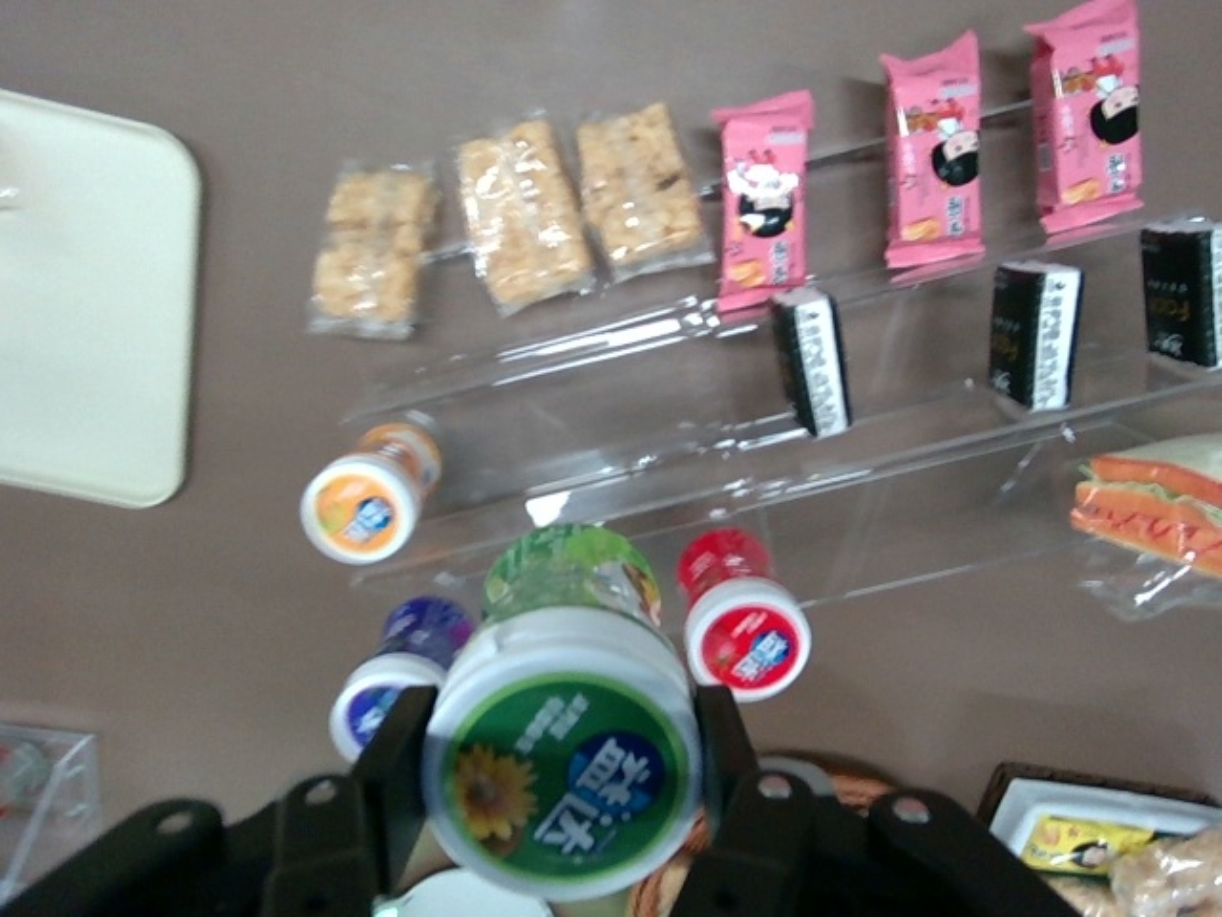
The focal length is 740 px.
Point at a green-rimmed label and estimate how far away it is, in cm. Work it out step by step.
Position in the image: (566, 772)
Edge pixels: (487, 857), (645, 699)
Apparent span = √((645 − 487)² + (857 − 699)²) = 223 px
Actual span ≈ 4.4 cm
Depth = focal length × actual span ÷ apparent span = 740 × 4.4 ÷ 223 = 14.6 cm
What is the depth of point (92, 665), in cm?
58.9
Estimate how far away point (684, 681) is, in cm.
14.5
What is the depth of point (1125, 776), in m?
0.64
